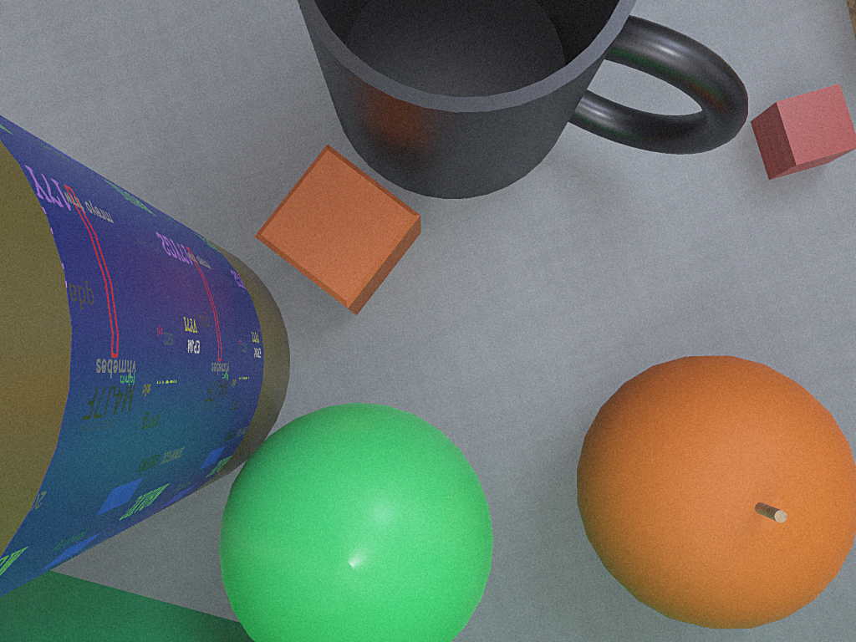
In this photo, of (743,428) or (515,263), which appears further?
(515,263)

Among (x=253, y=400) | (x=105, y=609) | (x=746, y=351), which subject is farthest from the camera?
(x=746, y=351)

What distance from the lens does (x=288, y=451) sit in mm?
188

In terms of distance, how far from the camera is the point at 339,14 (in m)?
0.225

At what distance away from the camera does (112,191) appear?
13.2 cm

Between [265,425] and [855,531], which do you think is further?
[265,425]

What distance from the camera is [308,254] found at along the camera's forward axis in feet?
0.700

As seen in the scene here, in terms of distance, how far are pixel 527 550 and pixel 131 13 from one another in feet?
0.642

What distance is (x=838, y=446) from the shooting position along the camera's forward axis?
18.9 centimetres

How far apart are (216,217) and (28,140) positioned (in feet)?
0.454

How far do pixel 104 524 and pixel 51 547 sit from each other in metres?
0.019

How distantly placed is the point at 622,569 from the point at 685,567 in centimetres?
1.7

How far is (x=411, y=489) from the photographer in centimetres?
18.1

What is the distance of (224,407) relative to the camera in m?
0.168

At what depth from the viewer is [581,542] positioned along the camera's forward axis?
0.240 meters

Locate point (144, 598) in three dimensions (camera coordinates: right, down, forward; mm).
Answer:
(-81, 79, 237)

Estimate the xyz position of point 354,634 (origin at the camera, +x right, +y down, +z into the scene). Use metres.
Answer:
(-0.016, 0.066, 0.175)
